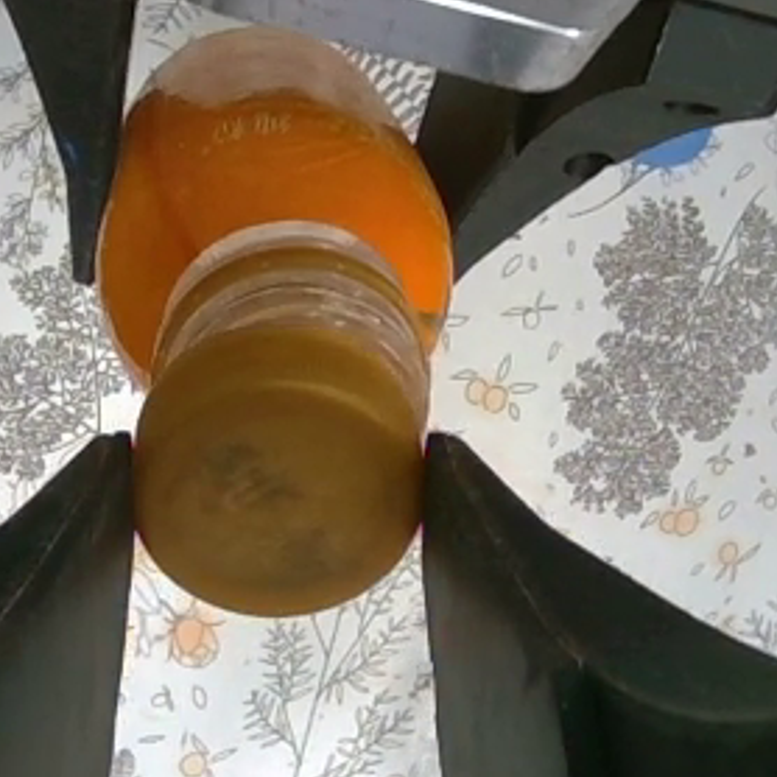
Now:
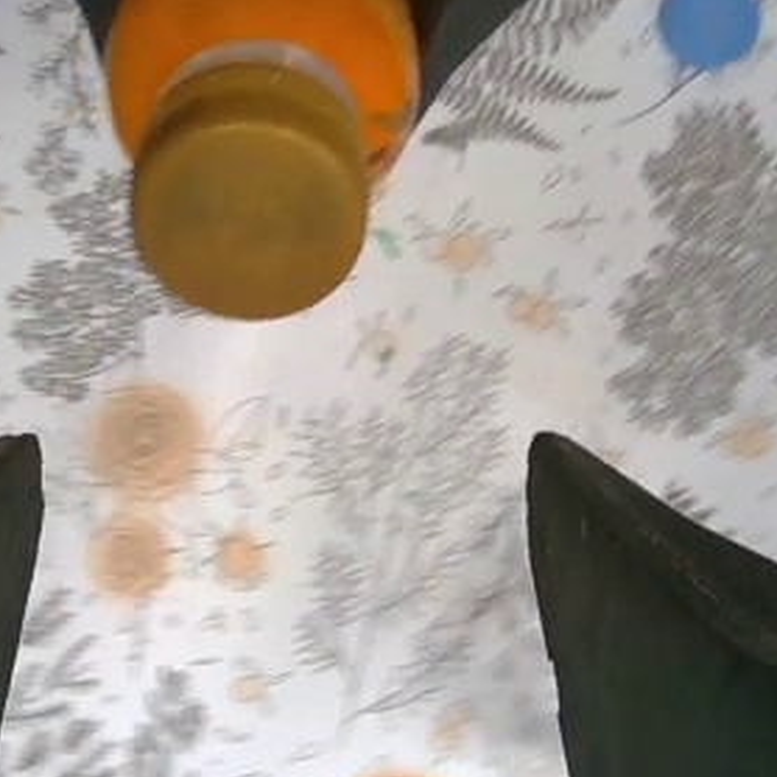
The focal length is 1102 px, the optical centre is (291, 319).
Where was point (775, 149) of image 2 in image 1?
[717, 244]
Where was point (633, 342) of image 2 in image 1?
[579, 425]
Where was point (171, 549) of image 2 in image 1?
[123, 627]
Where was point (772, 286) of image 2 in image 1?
[708, 374]
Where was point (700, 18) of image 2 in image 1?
hidden
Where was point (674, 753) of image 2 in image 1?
on the gripper
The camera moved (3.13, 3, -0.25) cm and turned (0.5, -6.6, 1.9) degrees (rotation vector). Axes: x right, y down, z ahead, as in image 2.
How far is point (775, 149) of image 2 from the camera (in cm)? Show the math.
In image 1: (717, 244)
Lens distortion: small
With the camera's turn undone = (717, 244) rotated by (-0.5, 6.6, -1.9) degrees = (867, 233)
Parallax in x = 867 − 775 = 92 px
Pixels from centre = 867 − 291 = 576 px
Depth = (focal length × move right − pixels from centre × move ahead) / parallax = (1102 × 3.13 − 576 × (-0.25)) / 92 = (3449.26 − (-144)) / 92 = 3593.26 / 92 = 39.1 cm
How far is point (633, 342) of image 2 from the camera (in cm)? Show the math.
In image 1: (579, 425)
Lens distortion: small
With the camera's turn undone = (579, 425) rotated by (-0.5, 6.6, -1.9) degrees = (723, 427)
Parallax in x = 723 − 633 = 90 px
Pixels from centre = 723 − 291 = 432 px
Depth = (focal length × move right − pixels from centre × move ahead) / parallax = (1102 × 3.13 − 432 × (-0.25)) / 90 = (3449.26 − (-108)) / 90 = 3557.26 / 90 = 39.5 cm
